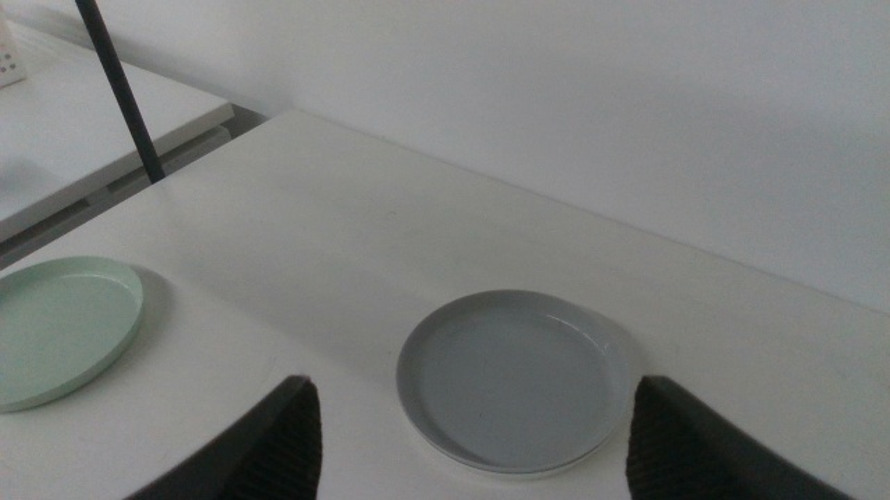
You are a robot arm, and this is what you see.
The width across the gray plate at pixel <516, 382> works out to 18.2 cm.
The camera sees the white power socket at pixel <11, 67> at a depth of 102.2 cm.
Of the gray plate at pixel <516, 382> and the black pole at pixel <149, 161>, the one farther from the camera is the black pole.
